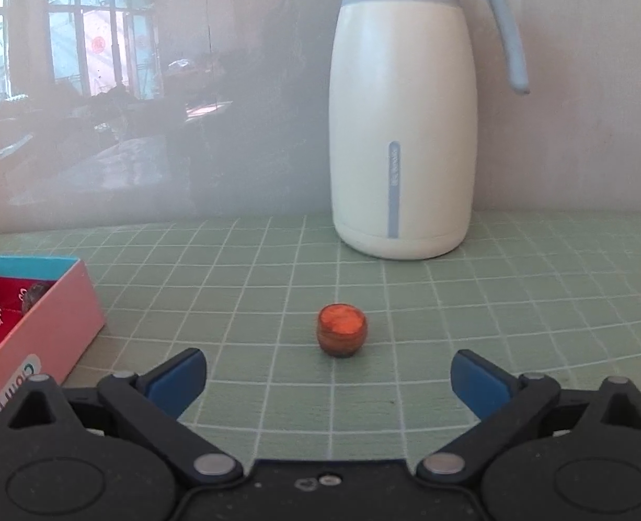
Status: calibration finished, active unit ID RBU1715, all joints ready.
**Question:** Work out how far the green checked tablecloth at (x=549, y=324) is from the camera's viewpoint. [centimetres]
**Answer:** 23.2

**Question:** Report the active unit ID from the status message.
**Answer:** The active unit ID is RBU1715.

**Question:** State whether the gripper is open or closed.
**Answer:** The gripper is open.

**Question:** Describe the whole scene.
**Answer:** A small, round reddish-orange object sits on a green surface with a white grid pattern, with a tall white jug behind it against a glossy grey wall. A pink box with a blue rim and red interior is partly visible on the left. Black gripper fingers with blue pads reach in from the bottom of the view.

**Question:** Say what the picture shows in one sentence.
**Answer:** The picture shows a robot gripper facing a small reddish-orange object on a green checked surface, with a white jug behind it and a pink box to the left.

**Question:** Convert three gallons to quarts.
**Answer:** 12 quarts

